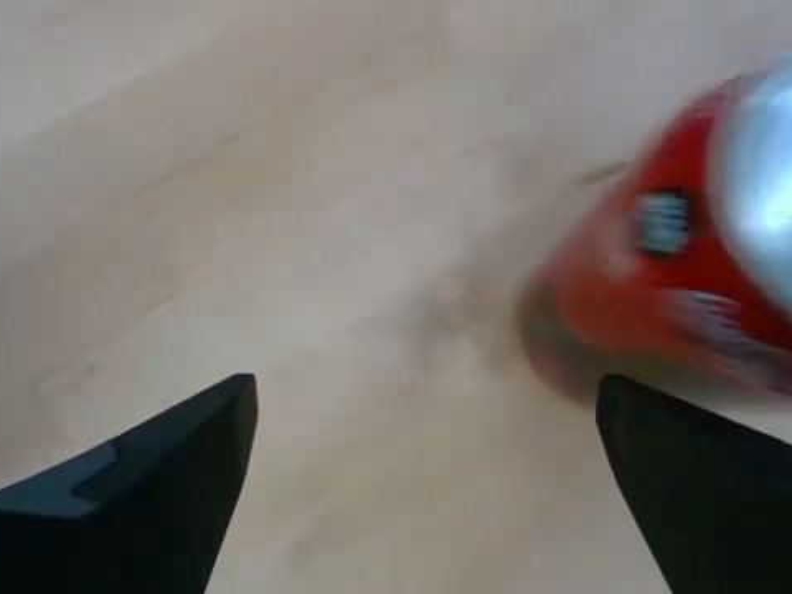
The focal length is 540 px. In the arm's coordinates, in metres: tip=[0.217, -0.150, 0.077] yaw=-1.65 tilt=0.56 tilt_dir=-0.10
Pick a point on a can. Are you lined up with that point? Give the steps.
Can: pixel (768, 248)
Going straight down, the gripper lands at: (400, 406)
Offset right in the picture ≈ 0.053 m
Offset up in the picture ≈ 0.021 m
Picture right, in the arm's axes = (cos(yaw), sin(yaw)) = (cos(-1.65), sin(-1.65)) = (-0.079, -0.997)
Picture up, in the arm's axes = (-sin(yaw), cos(yaw)) = (0.997, -0.079)
Move = offset right * picture right + offset up * picture up = 0.053 * (-0.079, -0.997) + 0.021 * (0.997, -0.079) = (0.017, -0.054) m
Goal = tip + move = (0.217, -0.150) + (0.017, -0.054) = (0.234, -0.204) m
Distance to move = sqrt(0.017^2 + (-0.054)^2) = 0.057 m
Lined up (within 0.02 m)? 0.057 >= 0.02, so no
